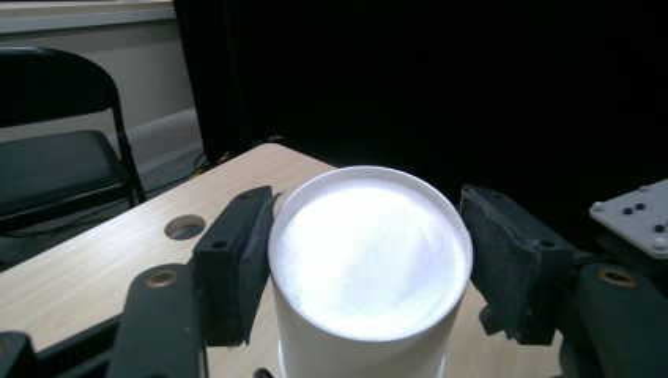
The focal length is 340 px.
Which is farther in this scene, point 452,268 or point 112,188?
point 112,188

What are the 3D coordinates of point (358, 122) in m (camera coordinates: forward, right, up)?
(1.135, 0.080, 0.223)

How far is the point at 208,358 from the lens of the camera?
30.3cm

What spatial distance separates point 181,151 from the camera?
1.848 meters

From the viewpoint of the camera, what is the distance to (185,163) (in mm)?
1818

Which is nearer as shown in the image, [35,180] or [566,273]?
[566,273]

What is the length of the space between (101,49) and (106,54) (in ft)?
0.076

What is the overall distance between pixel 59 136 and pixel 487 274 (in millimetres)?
1319

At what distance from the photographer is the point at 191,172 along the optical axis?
5.742 ft

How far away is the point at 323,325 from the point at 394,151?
1052 mm

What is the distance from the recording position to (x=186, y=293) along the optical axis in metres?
0.061

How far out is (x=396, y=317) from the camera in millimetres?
78

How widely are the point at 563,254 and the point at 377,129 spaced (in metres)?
1.062

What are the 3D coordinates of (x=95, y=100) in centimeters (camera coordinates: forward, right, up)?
(79.4, -55.9, 20.9)

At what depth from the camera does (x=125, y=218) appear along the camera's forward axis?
44.3cm

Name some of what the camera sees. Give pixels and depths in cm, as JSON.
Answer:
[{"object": "topmost white cup", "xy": [371, 260], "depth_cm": 8.6}]

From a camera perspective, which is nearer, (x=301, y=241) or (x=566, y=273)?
(x=566, y=273)

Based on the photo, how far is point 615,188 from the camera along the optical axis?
30.88 inches
